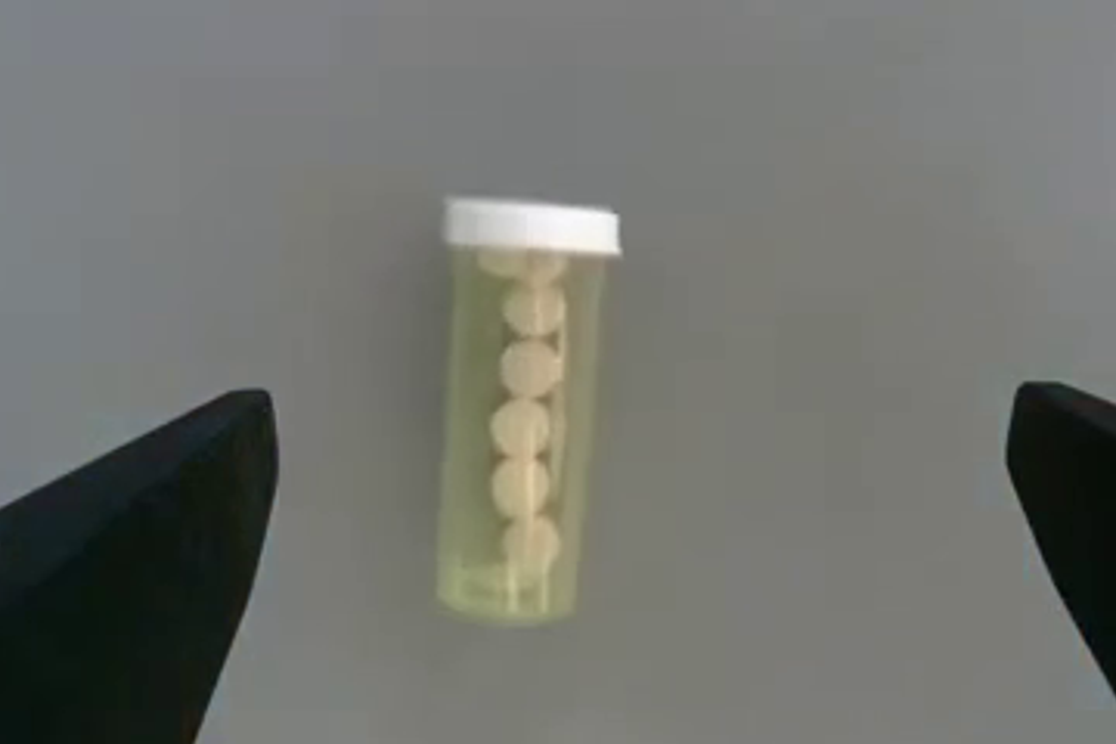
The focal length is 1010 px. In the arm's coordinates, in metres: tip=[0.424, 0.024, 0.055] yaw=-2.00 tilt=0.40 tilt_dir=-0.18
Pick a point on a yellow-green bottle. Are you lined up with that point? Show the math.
Yellow-green bottle: at (525, 407)
Going straight down, the gripper lands at: (671, 397)
Gap right in the image ≈ -0.024 m
Gap up in the image ≈ -0.001 m
Image right, in the arm's axes = (cos(yaw), sin(yaw)) = (cos(-2.00), sin(-2.00)) = (-0.416, -0.909)
Image up, in the arm's axes = (-sin(yaw), cos(yaw)) = (0.909, -0.416)
Move = gap right · image right + gap up · image up = -0.024 · (-0.416, -0.909) + (-0.001) · (0.909, -0.416) = (0.009, 0.022) m
Target = tip + move = (0.424, 0.024) + (0.009, 0.022) = (0.433, 0.046) m
Distance to move = √(0.009² + 0.022²) = 0.024 m
Lined up (within 0.02 m)? 0.024 ≥ 0.02, so no
